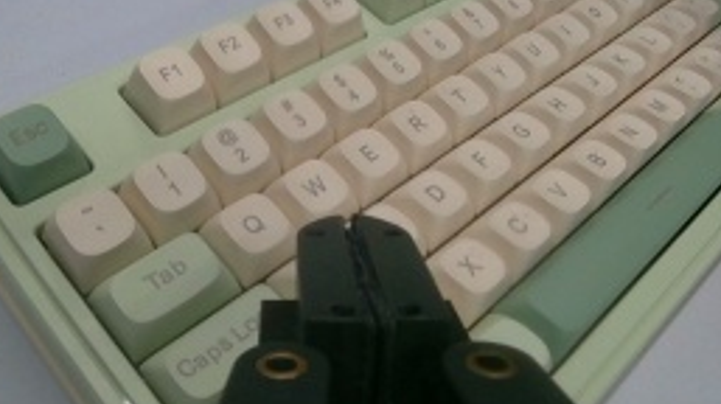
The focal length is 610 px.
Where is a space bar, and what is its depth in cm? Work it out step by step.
Pixel: (548, 310)
Edge pixels: (600, 209), (650, 259)
Size in the image = √((650 - 600)² + (259 - 209)²) = 71 px
Actual size ≈ 1.7 cm
Depth = focal length · actual size / size in the image = 610 · 1.7 / 71 = 14.6 cm
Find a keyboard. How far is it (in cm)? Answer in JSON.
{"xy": [554, 88], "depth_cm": 18.1}
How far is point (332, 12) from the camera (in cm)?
17.7
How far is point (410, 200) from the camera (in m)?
0.148
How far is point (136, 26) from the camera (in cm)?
22.2
